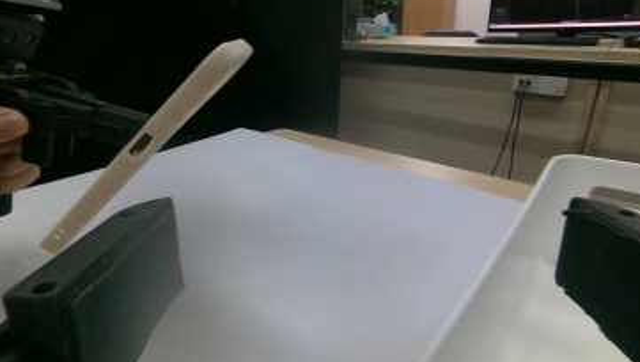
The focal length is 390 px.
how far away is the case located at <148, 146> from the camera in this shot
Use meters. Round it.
about 0.21 meters
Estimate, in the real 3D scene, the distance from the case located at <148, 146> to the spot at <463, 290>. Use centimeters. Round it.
about 24 centimeters
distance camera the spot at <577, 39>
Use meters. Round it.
about 1.38 meters
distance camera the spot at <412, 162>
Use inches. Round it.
about 24 inches
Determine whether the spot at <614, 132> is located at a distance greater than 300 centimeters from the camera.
no
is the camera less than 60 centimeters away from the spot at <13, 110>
yes
